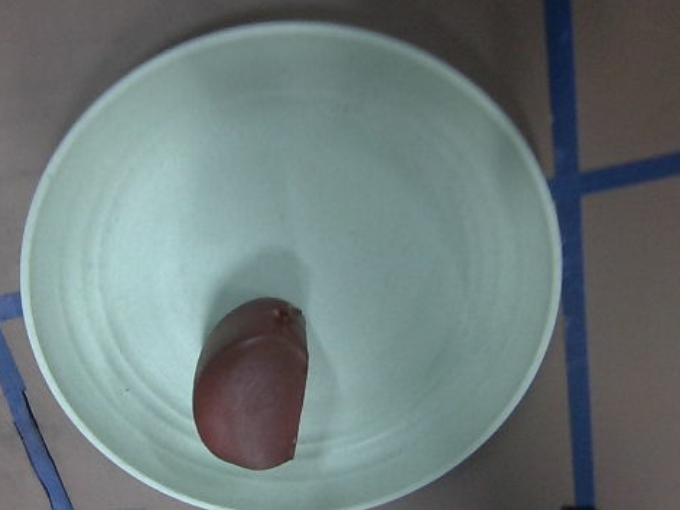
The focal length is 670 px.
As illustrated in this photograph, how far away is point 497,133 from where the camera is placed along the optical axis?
240 mm

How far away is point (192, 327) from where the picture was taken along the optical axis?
269 millimetres

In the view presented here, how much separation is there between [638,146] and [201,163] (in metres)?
0.169

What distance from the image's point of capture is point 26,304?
236 mm

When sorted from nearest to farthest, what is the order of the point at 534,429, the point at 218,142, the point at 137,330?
the point at 218,142 < the point at 137,330 < the point at 534,429

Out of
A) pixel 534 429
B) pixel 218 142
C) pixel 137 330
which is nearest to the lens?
pixel 218 142

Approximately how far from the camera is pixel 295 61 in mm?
231

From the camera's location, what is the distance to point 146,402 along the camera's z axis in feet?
0.893

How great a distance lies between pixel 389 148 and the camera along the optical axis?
25.3 centimetres

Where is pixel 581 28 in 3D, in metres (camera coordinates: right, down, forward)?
(0.087, -0.082, 0.251)

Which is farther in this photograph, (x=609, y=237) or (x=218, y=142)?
(x=609, y=237)

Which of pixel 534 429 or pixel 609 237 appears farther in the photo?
pixel 534 429

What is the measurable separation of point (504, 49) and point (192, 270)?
0.470 ft

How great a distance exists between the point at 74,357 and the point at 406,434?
0.468 ft

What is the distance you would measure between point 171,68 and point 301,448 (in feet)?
0.549

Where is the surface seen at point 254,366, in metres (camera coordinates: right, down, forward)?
(-0.030, 0.039, 0.234)

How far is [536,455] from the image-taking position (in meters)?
0.314

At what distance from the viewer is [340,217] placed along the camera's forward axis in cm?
26.1

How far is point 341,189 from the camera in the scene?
25.8 cm

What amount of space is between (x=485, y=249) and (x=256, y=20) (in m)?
0.122

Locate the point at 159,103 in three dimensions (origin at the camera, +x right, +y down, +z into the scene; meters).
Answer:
(-0.062, -0.052, 0.229)

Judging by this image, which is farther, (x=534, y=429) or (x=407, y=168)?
(x=534, y=429)

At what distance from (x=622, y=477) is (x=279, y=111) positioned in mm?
237
